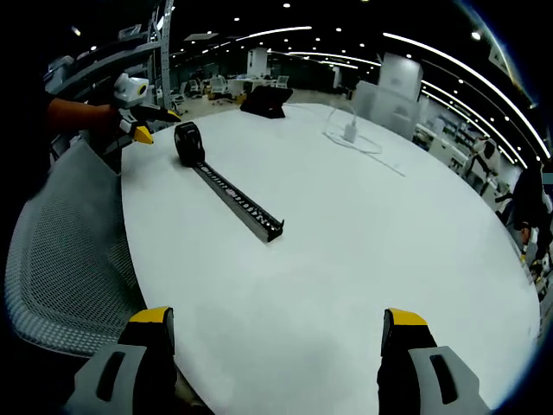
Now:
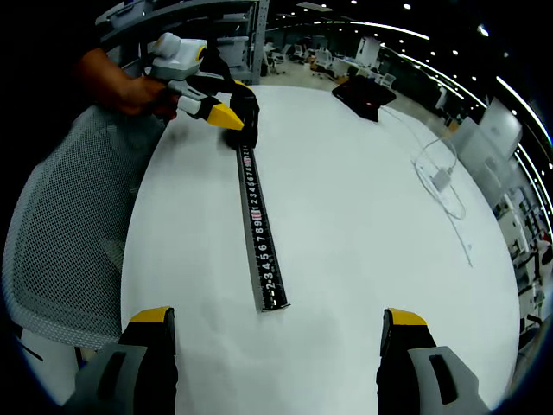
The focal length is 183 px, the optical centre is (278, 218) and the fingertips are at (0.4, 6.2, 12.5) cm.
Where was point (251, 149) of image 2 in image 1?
[203, 162]
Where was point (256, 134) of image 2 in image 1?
[203, 151]
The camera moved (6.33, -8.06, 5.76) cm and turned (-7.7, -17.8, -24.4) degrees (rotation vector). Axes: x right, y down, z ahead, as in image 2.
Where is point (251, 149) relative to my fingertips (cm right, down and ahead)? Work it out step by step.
Match in image 1: (203, 162)
Lens distortion: too large to triangulate
Depth ≈ 27.8 cm
Right of the camera ≈ -4.5 cm
Down from the camera ≈ -11.1 cm
Offset = (right, down, depth) - fingertips = (-4.5, -11.1, 27.8) - (0.4, 6.2, 12.5) = (-4.9, -17.3, 15.3) cm
Between the fingers? no
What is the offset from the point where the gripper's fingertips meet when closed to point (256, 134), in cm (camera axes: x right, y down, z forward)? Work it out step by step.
Match in image 1: (203, 151)
Lens distortion: too large to triangulate
Depth ≈ 28.2 cm
Right of the camera ≈ -3.8 cm
Down from the camera ≈ -14.0 cm
Offset = (right, down, depth) - fingertips = (-3.8, -14.0, 28.2) - (0.4, 6.2, 12.5) = (-4.2, -20.2, 15.7) cm
Between the fingers? no
